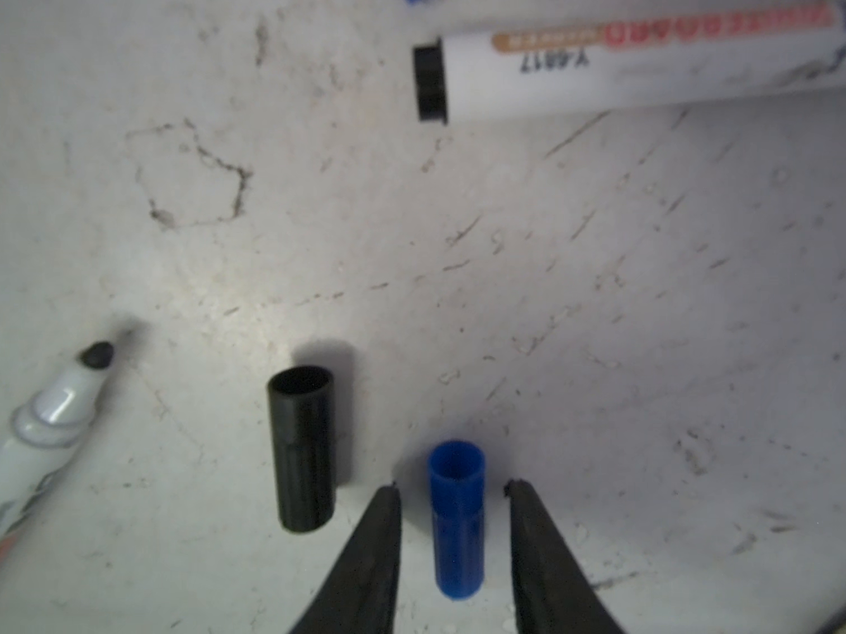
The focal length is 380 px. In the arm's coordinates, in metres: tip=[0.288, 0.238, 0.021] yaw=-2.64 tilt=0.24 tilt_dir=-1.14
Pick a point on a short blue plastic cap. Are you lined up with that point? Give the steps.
Short blue plastic cap: at (458, 462)
Spot straight below the gripper: (445, 503)
Error right in the picture ≈ 0.003 m
Error up in the picture ≈ 0.010 m
Picture right, in the arm's axes = (cos(yaw), sin(yaw)) = (cos(-2.64), sin(-2.64)) = (-0.877, -0.481)
Picture up, in the arm's axes = (-sin(yaw), cos(yaw)) = (0.481, -0.877)
Move = error right × picture right + error up × picture up = 0.003 × (-0.877, -0.481) + 0.010 × (0.481, -0.877) = (0.002, -0.010) m
Goal = tip + move = (0.288, 0.238) + (0.002, -0.010) = (0.290, 0.228) m
Length of the move = √(0.002² + (-0.010)²) = 0.010 m
Lined up (within 0.02 m)? 0.010 < 0.02, so yes
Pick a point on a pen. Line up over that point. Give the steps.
Pen: at (15, 476)
Spot straight below the gripper: (445, 503)
Error right in the picture ≈ -0.093 m
Error up in the picture ≈ 0.016 m
Picture right, in the arm's axes = (cos(yaw), sin(yaw)) = (cos(-2.64), sin(-2.64)) = (-0.877, -0.481)
Picture up, in the arm's axes = (-sin(yaw), cos(yaw)) = (0.481, -0.877)
Move = error right × picture right + error up × picture up = -0.093 × (-0.877, -0.481) + 0.016 × (0.481, -0.877) = (0.089, 0.031) m
Goal = tip + move = (0.288, 0.238) + (0.089, 0.031) = (0.377, 0.269) m
Length of the move = √(0.089² + 0.031²) = 0.094 m
Lined up already (within 0.02 m)? 0.094 ≥ 0.02, so no
